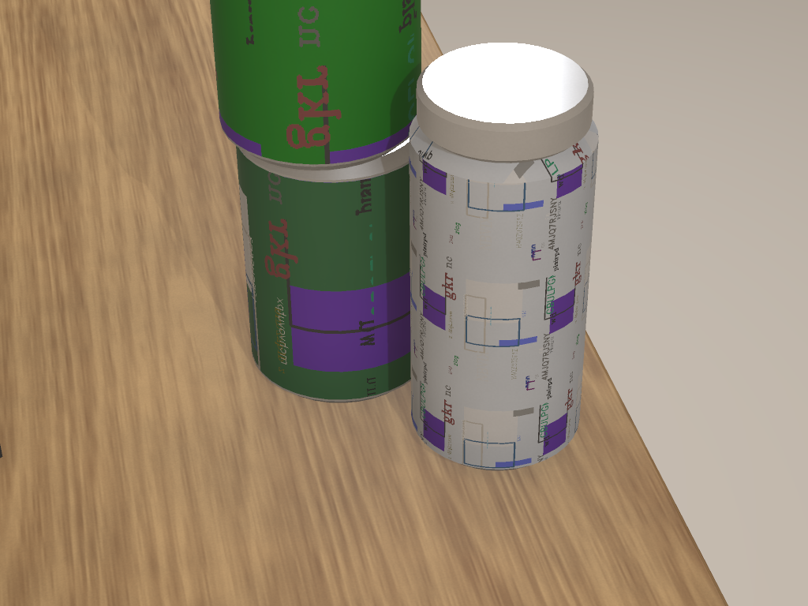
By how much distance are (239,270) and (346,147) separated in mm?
164

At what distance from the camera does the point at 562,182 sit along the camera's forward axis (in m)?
0.57

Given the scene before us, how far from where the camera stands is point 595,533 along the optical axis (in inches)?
24.29

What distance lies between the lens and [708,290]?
204.9 cm

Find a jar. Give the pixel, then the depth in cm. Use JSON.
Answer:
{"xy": [500, 252], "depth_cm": 57.8}

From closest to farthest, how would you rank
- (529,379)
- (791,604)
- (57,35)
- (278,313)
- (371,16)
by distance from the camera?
(371,16)
(529,379)
(278,313)
(57,35)
(791,604)

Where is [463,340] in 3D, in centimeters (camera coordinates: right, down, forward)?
(2.1, 1.3, 60.4)

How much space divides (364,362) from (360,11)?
0.15 metres

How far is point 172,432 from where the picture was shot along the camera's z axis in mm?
664

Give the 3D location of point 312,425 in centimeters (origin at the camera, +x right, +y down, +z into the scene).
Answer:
(-3.6, 4.8, 66.6)

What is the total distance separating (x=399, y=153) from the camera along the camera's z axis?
62.0cm

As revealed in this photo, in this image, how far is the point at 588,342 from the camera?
707 mm

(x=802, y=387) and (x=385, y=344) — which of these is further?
(x=802, y=387)

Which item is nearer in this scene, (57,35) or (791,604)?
(57,35)

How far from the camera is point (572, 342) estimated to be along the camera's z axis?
617 mm

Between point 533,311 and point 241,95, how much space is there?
0.13 metres

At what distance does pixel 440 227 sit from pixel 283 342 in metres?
0.11

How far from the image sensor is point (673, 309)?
79.50 inches
